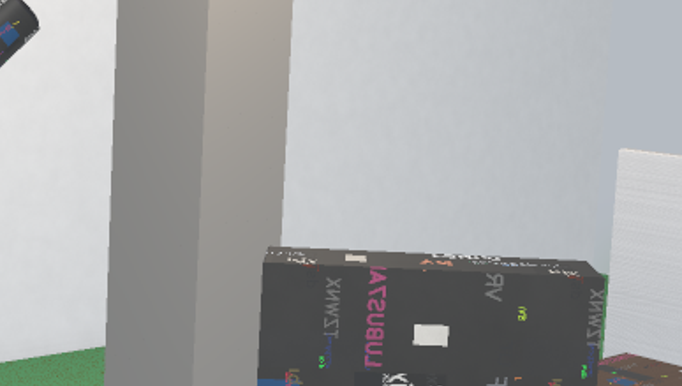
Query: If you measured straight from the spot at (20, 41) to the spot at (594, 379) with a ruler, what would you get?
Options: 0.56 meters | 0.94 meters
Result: 0.56 meters
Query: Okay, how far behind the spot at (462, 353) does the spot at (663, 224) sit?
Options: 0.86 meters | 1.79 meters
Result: 1.79 meters
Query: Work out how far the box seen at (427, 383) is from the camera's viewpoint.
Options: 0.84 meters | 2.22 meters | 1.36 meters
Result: 0.84 meters
